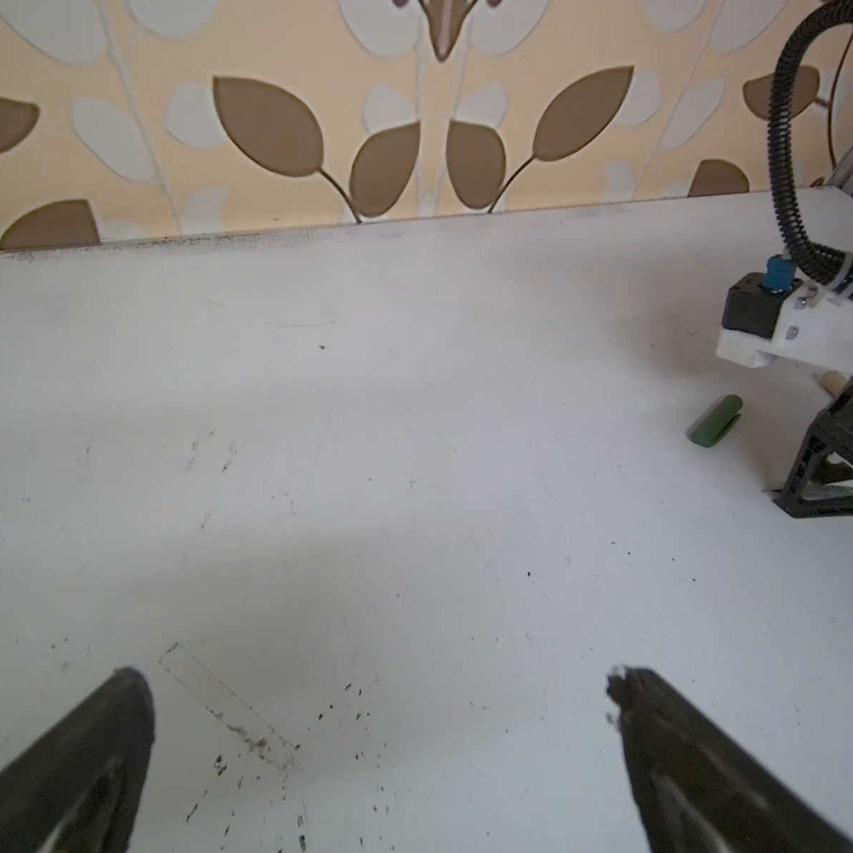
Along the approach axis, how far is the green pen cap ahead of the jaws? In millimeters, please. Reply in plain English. I'd say 251 mm.
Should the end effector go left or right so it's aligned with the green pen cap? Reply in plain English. I'm going with right.
